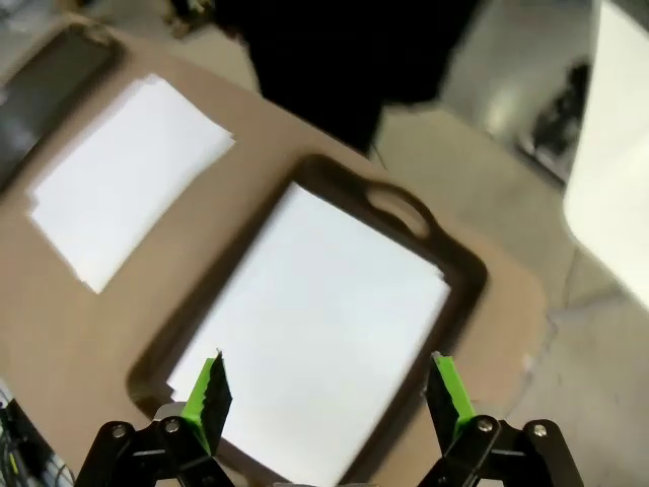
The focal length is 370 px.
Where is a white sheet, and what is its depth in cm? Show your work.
Position in the image: (320, 322)
Endpoints: (225, 289), (394, 393)
Span in the image = √((394 − 225)² + (393 − 289)²) = 198 px
Actual span ≈ 23.4 cm
Distance from the camera = focal length × actual span ÷ span in the image = 370 × 23.4 ÷ 198 = 43.7 cm
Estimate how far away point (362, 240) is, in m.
0.456
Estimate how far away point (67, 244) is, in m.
0.436
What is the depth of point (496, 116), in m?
1.635
